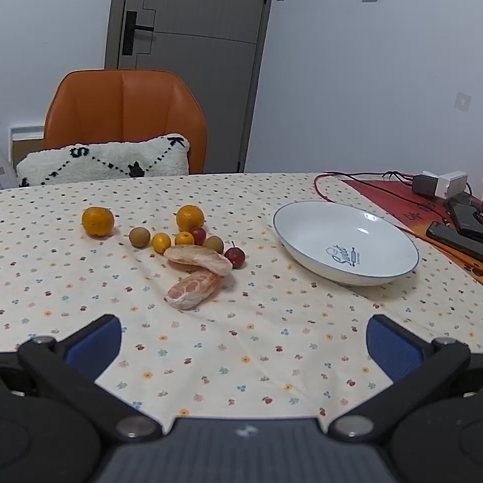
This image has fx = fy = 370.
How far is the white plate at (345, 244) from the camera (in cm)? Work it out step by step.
Real size ≈ 20.3 cm
Edge pixels: (273, 218), (412, 269)
Apparent size = √((412 − 273)² + (269 − 218)²) = 148 px
Distance from the camera = focal length × real size / apparent size = 370 × 20.3 / 148 = 50.8 cm
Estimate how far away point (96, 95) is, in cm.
95.7
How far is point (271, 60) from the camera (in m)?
1.95
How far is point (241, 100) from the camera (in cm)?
215.0
